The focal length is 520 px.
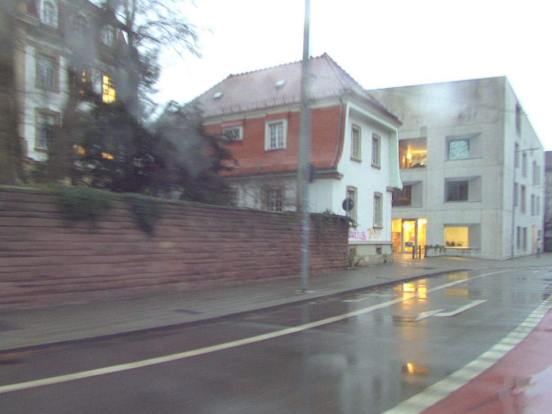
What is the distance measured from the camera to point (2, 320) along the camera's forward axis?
8264 mm

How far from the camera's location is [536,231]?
58.9 meters

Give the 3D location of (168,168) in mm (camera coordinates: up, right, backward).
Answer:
(1207, -3455, -16479)

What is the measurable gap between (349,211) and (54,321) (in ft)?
65.7

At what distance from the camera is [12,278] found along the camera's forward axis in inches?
376

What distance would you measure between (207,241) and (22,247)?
6.05 m

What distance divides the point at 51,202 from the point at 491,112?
1584 inches

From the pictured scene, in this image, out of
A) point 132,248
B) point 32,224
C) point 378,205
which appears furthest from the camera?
point 378,205

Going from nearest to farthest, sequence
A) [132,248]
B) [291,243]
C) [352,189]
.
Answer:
1. [132,248]
2. [291,243]
3. [352,189]

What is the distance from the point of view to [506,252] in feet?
141

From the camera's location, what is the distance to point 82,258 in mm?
10954

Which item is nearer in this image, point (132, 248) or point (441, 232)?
point (132, 248)

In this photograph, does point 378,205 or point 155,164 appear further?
point 378,205

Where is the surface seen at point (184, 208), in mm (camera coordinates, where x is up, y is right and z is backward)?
(-40, -2495, -14057)

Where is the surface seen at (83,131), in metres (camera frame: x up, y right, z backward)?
(2.30, -6.04, -15.79)

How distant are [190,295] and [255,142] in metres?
15.9

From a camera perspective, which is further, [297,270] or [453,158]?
[453,158]

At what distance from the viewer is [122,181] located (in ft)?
63.6

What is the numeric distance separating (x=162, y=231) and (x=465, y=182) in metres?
40.6

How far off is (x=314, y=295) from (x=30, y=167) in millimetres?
10108

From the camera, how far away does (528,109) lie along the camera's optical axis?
52533 mm

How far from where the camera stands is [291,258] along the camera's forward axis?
63.8 feet

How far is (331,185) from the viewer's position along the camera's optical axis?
991 inches
